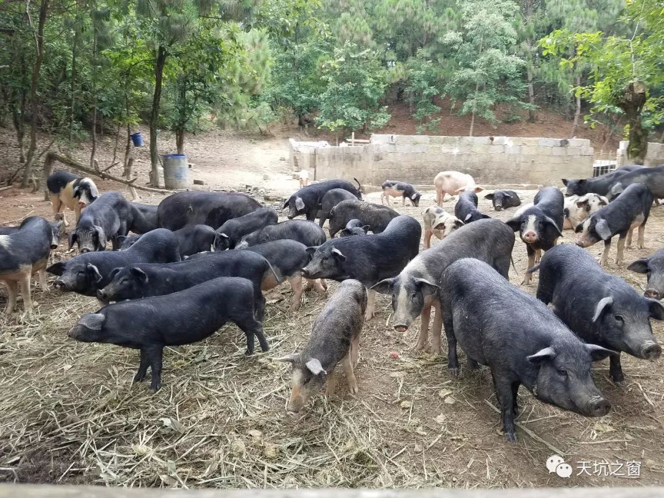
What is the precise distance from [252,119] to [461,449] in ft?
74.5

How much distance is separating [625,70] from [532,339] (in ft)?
32.9

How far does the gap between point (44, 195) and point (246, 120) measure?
39.1 ft

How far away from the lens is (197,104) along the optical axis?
16859 mm

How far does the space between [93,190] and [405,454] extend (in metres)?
7.88

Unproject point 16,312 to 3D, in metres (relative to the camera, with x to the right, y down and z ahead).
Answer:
(-3.81, 0.77, 5.84)

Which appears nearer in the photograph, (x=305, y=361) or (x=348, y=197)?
(x=305, y=361)

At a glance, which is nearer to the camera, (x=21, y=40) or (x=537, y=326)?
(x=537, y=326)

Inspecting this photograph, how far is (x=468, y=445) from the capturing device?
3.42 m

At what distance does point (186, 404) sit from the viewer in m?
4.00

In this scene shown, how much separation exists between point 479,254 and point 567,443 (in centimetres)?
217

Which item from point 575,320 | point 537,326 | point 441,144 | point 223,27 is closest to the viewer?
point 537,326

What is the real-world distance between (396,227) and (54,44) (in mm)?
13301

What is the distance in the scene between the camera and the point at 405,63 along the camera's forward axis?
118ft

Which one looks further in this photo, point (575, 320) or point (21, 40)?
point (21, 40)

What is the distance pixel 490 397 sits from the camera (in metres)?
3.90

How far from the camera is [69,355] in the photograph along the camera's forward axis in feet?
15.9

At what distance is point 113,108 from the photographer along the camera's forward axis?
15.9 m

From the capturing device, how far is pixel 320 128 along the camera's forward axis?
31.8 meters

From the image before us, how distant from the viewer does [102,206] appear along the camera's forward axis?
7.52 meters

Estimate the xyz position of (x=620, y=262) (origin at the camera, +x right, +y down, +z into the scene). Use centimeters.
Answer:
(412, 19, 689)

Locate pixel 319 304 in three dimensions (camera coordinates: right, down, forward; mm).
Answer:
(-155, 678, 5945)

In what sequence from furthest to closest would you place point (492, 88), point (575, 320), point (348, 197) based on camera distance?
point (492, 88) → point (348, 197) → point (575, 320)
